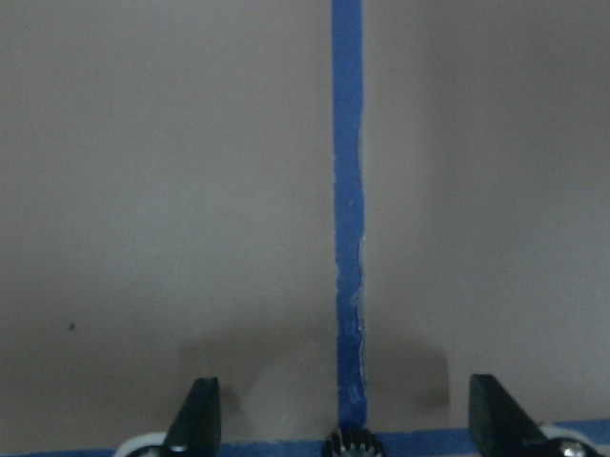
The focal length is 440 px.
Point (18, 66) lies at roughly 13.9cm from the camera.
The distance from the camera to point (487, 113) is 14.5cm.
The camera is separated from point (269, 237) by 14.7cm.
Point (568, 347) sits 15.3cm from the camera.
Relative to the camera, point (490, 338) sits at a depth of 15.2cm.
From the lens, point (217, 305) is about 14.8cm away.
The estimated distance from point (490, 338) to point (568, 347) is 2.8cm.
